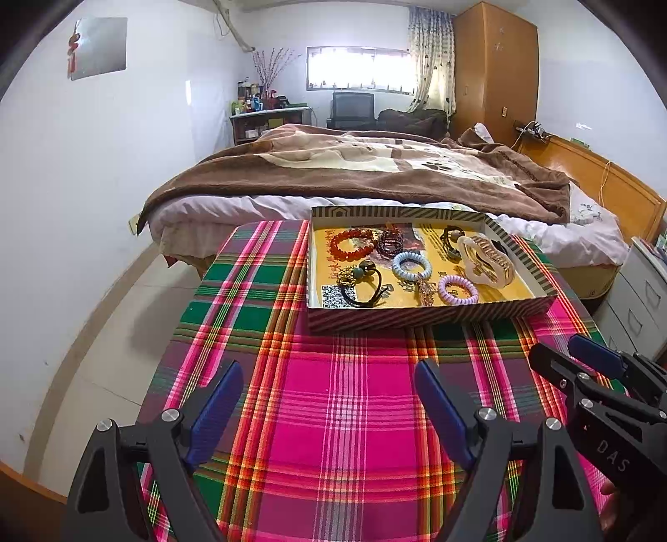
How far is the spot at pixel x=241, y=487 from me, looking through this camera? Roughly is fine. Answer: It's roughly 0.14 metres from the lens.
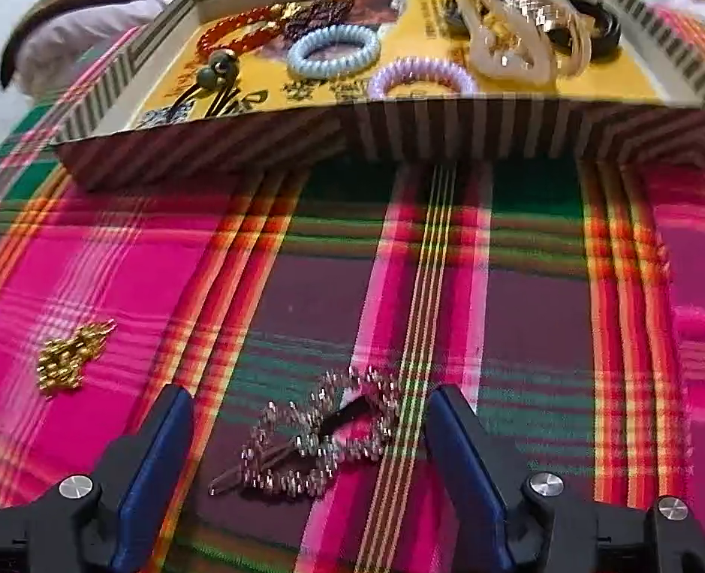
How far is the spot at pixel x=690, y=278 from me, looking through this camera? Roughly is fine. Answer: It's roughly 0.14 metres from the lens.
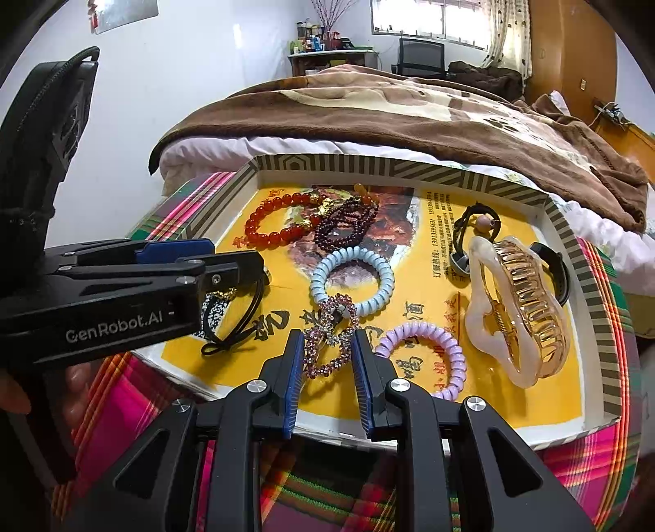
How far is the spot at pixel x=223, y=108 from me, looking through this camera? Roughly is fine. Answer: It's roughly 0.56 metres from the lens.
